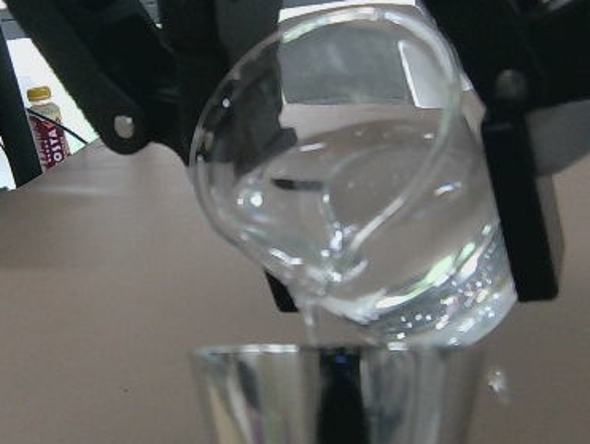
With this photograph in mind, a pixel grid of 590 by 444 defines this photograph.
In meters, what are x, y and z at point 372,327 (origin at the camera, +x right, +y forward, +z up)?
(0.015, 0.139, -0.020)

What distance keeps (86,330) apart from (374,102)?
0.497 meters

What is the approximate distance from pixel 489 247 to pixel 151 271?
1.828 ft

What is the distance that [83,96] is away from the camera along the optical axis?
0.147m

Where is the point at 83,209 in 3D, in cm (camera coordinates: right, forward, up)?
(-24.6, 85.3, 1.5)

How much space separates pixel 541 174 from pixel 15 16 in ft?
0.335

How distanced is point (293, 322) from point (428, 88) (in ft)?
1.452

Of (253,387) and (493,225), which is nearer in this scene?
(253,387)

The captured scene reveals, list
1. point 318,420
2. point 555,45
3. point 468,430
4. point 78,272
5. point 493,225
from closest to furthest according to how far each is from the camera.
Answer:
point 318,420 < point 555,45 < point 493,225 < point 468,430 < point 78,272

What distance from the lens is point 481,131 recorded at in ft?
0.401

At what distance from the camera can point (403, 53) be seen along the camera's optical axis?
121mm

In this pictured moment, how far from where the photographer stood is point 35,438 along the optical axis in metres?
0.456

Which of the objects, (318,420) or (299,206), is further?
(299,206)

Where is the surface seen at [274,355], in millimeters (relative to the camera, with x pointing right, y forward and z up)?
(-3, 91, -16)

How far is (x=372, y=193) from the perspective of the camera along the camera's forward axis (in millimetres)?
124

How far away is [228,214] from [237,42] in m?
0.030

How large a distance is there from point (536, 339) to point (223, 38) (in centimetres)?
41.9

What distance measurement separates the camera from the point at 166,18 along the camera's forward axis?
0.407 feet

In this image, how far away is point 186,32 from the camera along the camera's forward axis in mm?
125

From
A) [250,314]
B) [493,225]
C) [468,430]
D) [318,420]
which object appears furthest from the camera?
[250,314]

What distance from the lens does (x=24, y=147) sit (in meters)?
1.001

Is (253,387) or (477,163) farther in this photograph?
(477,163)

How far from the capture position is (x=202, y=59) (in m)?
0.128
